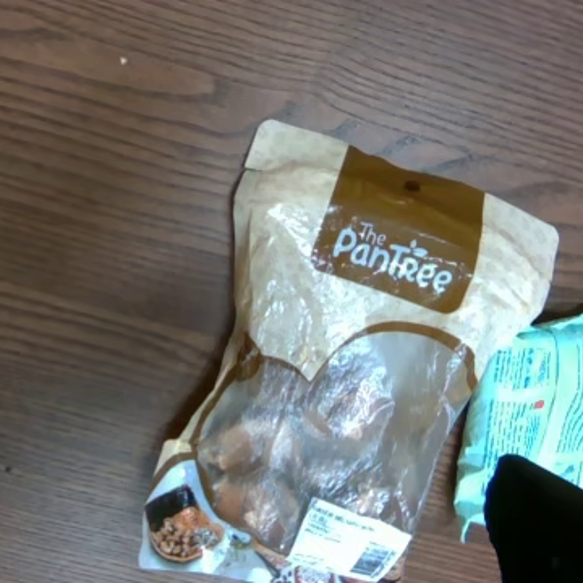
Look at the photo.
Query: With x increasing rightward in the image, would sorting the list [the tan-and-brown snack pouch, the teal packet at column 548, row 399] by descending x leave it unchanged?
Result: no
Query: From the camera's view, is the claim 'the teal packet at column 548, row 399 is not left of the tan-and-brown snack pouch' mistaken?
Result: no
